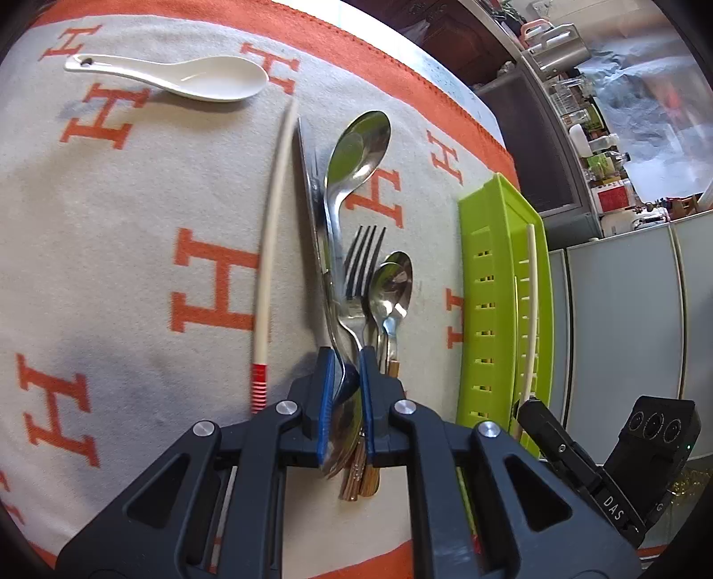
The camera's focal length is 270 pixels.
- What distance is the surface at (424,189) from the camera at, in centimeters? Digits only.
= 19.9
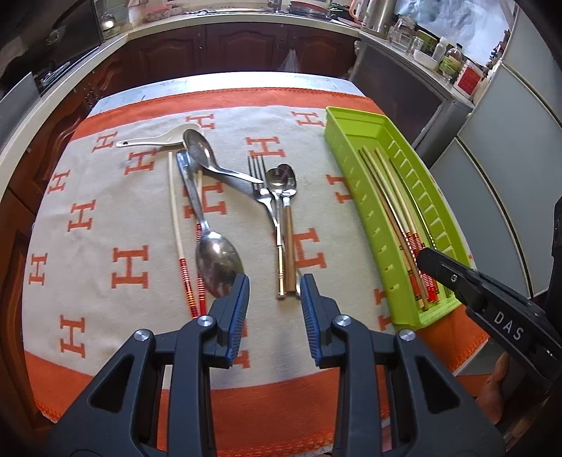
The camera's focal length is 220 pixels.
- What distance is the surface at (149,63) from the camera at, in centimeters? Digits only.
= 64.2
